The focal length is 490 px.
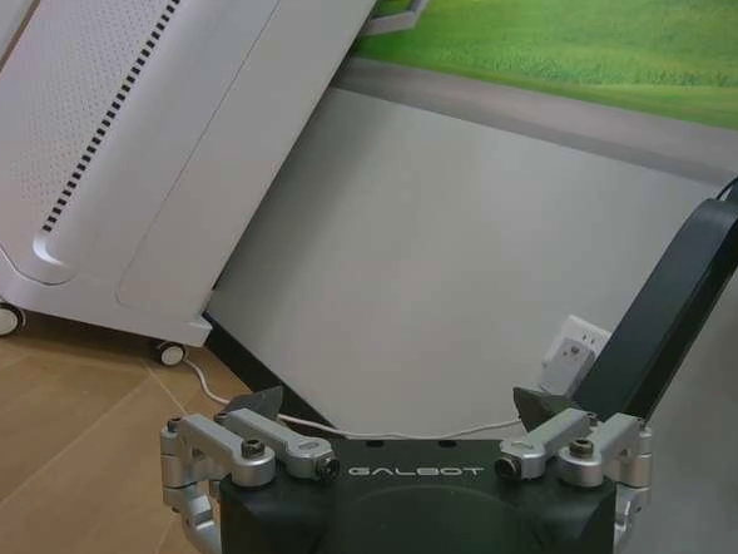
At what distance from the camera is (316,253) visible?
3.472 ft

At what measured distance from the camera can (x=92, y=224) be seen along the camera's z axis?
702 mm

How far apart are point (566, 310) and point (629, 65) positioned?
428 mm

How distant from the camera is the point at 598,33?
2.811ft

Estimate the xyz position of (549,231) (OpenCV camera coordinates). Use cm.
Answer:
(29.4, -7.4, 79.7)

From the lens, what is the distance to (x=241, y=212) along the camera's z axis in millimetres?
873

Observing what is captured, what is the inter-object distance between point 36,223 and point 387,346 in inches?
22.78

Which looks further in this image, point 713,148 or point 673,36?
point 673,36

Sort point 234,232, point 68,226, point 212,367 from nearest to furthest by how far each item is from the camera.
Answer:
point 68,226 → point 234,232 → point 212,367

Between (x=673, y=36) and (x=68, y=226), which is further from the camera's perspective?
(x=673, y=36)

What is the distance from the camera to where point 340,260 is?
1017 mm

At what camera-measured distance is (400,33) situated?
44.15 inches

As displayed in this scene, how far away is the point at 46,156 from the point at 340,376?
600mm

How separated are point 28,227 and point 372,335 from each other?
1.870ft

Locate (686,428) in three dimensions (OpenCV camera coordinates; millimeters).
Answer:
(409, 195, 619)

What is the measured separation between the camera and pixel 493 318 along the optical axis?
803mm

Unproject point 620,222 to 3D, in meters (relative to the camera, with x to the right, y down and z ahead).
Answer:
(0.384, -0.083, 0.740)

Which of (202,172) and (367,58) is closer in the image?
(202,172)

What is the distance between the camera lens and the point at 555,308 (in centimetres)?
75.4

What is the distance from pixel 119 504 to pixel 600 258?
0.709 m

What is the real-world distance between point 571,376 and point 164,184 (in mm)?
662

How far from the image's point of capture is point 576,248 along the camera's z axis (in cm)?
76.4

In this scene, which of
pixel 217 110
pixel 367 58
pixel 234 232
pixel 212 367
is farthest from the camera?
pixel 367 58
